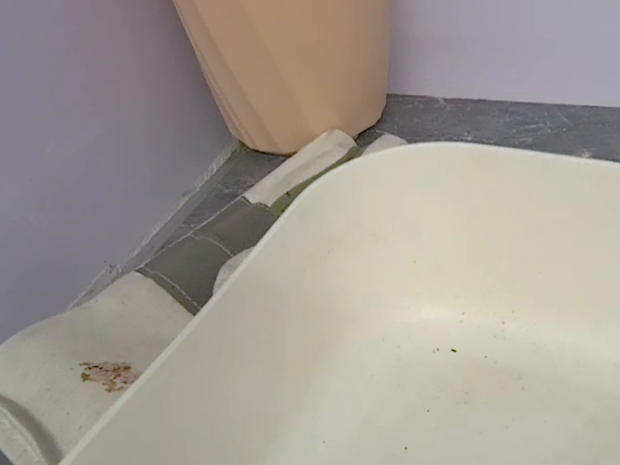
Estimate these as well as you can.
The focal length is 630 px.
Depth-wise, of the surface at (569,447) and the surface at (369,377), the nearer is the surface at (569,447).
Depth-wise, of the surface at (181,254) and the surface at (619,108), the nearer is the surface at (181,254).
Depth-wise, of the surface at (145,160) and the surface at (304,17), the nearer is the surface at (304,17).
